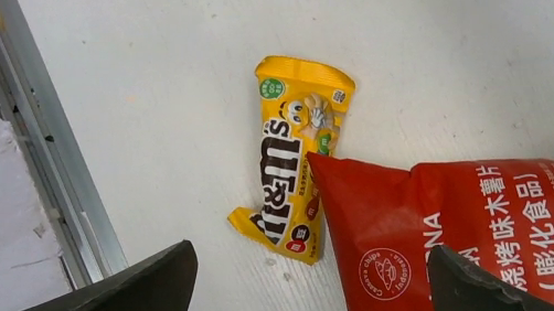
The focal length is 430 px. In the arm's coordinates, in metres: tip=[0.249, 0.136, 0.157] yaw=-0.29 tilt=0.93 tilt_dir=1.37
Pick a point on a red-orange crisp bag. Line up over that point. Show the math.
Red-orange crisp bag: at (528, 267)
Where the gripper would land: (333, 244)
Gap right in the picture ≈ 0.089 m
Gap up in the picture ≈ -0.008 m
Picture right, in the arm's axes = (cos(yaw), sin(yaw)) = (cos(-0.29), sin(-0.29)) = (0.958, -0.286)
Picture up, in the arm's axes = (-sin(yaw), cos(yaw)) = (0.286, 0.958)
Move = gap right × picture right + gap up × picture up = 0.089 × (0.958, -0.286) + (-0.008) × (0.286, 0.958) = (0.083, -0.033) m
New position = tip + move = (0.249, 0.136) + (0.083, -0.033) = (0.332, 0.103) m
Length of the move = √(0.083² + (-0.033)²) = 0.089 m
Lined up before the move (within 0.02 m)? 0.089 ≥ 0.02, so no
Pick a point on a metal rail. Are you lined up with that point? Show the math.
Metal rail: at (42, 157)
Where the gripper would land: (333, 244)
Gap right in the picture ≈ -0.231 m
Gap up in the picture ≈ 0.058 m
Picture right, in the arm's axes = (cos(yaw), sin(yaw)) = (cos(-0.29), sin(-0.29)) = (0.958, -0.286)
Picture up, in the arm's axes = (-sin(yaw), cos(yaw)) = (0.286, 0.958)
Move = gap right × picture right + gap up × picture up = -0.231 × (0.958, -0.286) + 0.058 × (0.286, 0.958) = (-0.205, 0.122) m
New position = tip + move = (0.249, 0.136) + (-0.205, 0.122) = (0.044, 0.258) m
Length of the move = √((-0.205)² + 0.122²) = 0.239 m
Lined up (within 0.02 m)? 0.239 ≥ 0.02, so no
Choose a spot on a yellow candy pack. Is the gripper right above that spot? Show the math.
Yellow candy pack: at (290, 157)
Where the gripper would land: (333, 244)
Gap right in the picture ≈ -0.031 m
Gap up in the picture ≈ 0.050 m
Picture right, in the arm's axes = (cos(yaw), sin(yaw)) = (cos(-0.29), sin(-0.29)) = (0.958, -0.286)
Picture up, in the arm's axes = (-sin(yaw), cos(yaw)) = (0.286, 0.958)
Move = gap right × picture right + gap up × picture up = -0.031 × (0.958, -0.286) + 0.050 × (0.286, 0.958) = (-0.015, 0.057) m
New position = tip + move = (0.249, 0.136) + (-0.015, 0.057) = (0.234, 0.193) m
Length of the move = √((-0.015)² + 0.057²) = 0.059 m
Lined up (within 0.02 m)? 0.059 ≥ 0.02, so no
